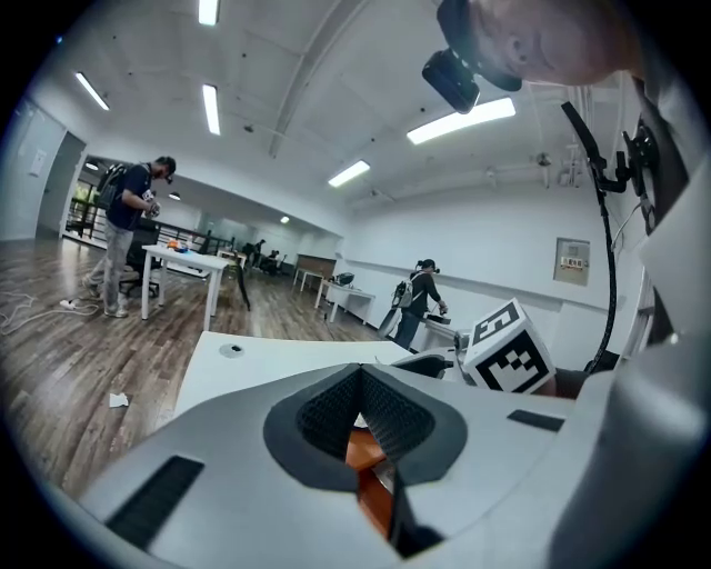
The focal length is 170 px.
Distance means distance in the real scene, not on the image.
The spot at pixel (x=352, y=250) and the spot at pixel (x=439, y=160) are 10 ft apart.
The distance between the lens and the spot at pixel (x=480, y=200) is 7 ft.
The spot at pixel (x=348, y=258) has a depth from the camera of 16 ft.
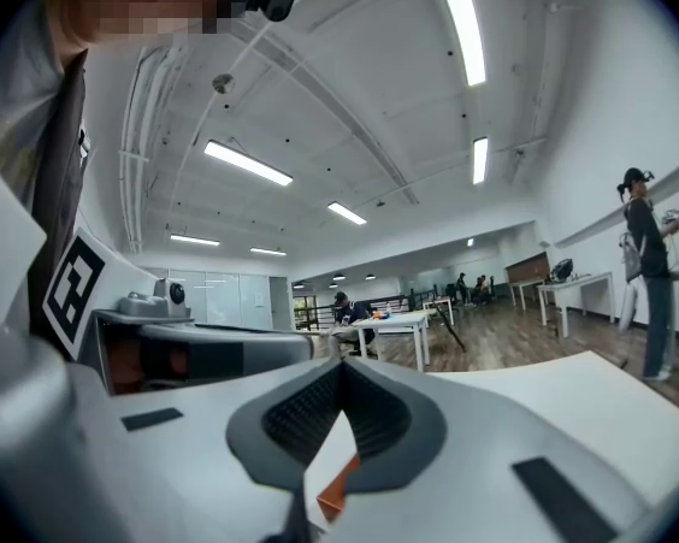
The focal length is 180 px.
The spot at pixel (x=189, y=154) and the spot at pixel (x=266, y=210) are 7 ft apart.
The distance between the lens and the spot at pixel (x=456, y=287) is 18 ft.
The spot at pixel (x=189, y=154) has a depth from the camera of 7 ft.
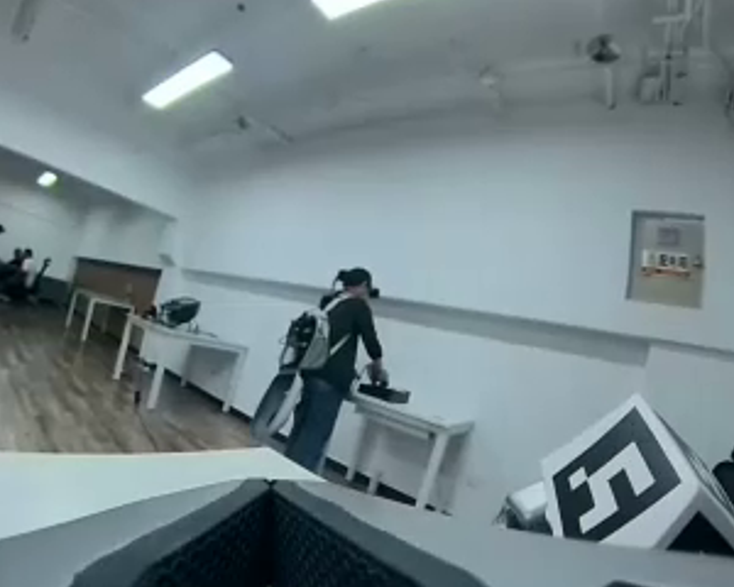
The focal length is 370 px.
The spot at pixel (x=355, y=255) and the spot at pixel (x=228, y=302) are 5 ft apart.
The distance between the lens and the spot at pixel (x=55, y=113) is 9 ft.
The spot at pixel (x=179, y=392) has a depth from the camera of 12 ft.
